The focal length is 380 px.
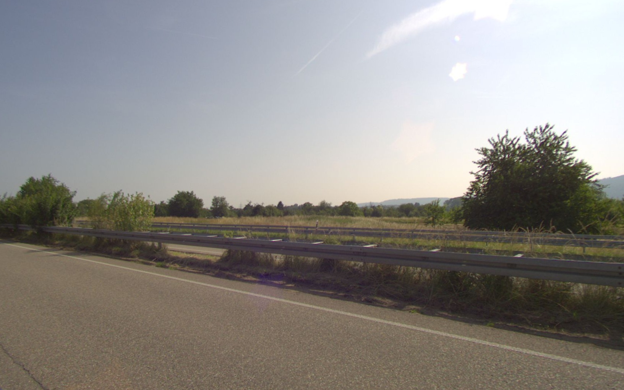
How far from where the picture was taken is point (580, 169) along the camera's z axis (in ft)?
121

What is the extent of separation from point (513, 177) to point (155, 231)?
105ft

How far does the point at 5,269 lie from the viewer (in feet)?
31.4

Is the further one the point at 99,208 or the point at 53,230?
the point at 53,230

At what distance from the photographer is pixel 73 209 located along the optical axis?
20.1m

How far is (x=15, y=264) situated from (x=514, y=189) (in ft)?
123

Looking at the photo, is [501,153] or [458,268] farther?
[501,153]

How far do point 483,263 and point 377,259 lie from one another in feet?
5.92

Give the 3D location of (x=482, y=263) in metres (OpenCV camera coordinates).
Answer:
(2.61, 1.03, 5.98)

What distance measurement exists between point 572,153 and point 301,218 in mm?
32802

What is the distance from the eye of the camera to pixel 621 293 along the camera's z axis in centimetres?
520

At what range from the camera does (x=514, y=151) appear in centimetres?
3875

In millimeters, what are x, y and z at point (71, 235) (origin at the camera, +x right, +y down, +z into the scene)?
(-11305, 1868, 17323)

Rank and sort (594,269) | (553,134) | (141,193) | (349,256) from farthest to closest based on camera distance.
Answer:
(553,134), (141,193), (349,256), (594,269)

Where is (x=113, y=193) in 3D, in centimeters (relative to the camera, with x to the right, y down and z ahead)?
(-859, -5, 1611)

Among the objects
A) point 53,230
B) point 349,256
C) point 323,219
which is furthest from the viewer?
point 323,219

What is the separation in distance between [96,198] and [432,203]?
44305 mm

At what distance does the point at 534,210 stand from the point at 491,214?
3.82 metres

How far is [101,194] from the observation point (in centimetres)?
1587

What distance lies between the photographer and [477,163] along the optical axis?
4220 centimetres

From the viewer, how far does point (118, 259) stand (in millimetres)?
11825

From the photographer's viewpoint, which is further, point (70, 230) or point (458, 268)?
point (70, 230)

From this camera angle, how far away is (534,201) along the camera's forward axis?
114ft
